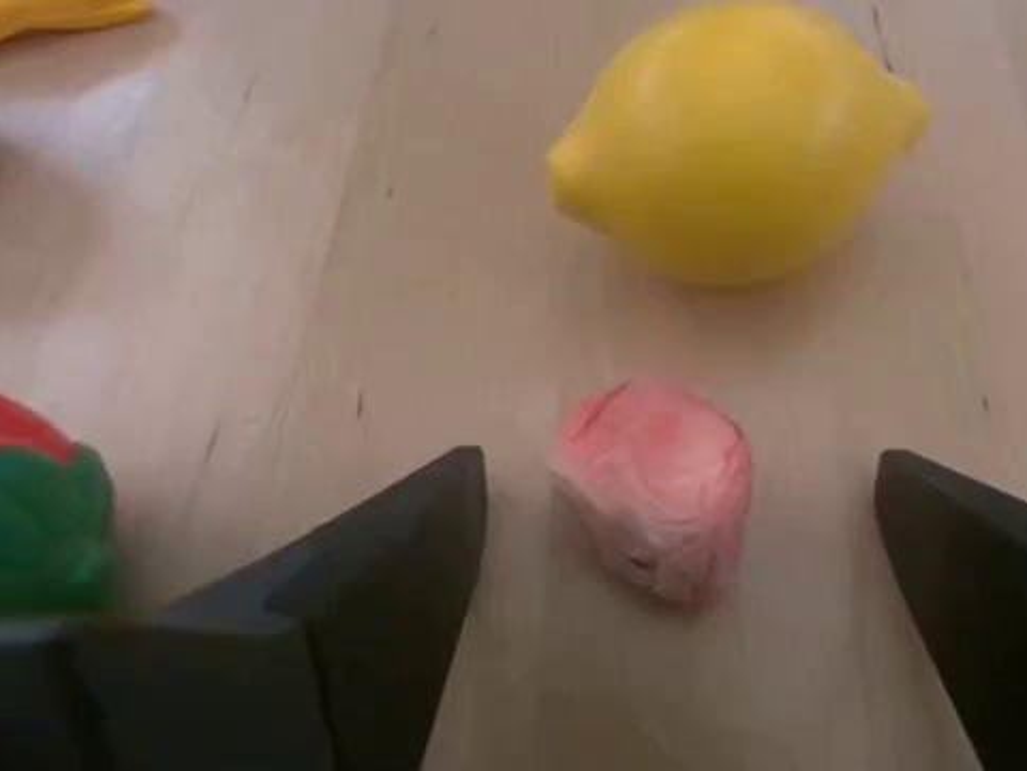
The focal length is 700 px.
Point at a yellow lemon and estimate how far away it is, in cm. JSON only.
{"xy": [739, 131], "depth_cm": 9.8}
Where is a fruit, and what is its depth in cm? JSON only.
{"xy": [22, 493], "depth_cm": 8.1}
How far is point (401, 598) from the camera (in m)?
0.076
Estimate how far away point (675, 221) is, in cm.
10.5
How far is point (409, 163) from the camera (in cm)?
14.3
